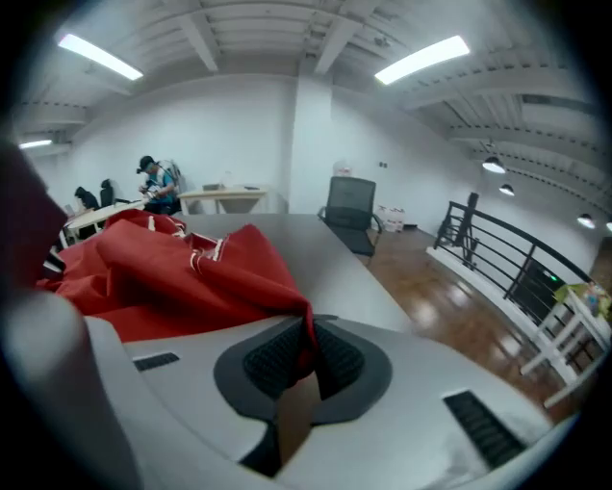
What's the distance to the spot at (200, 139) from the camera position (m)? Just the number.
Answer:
1.71
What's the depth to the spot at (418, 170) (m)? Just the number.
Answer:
2.70
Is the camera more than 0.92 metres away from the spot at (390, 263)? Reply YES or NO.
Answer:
YES
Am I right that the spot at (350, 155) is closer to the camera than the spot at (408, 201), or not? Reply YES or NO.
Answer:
YES
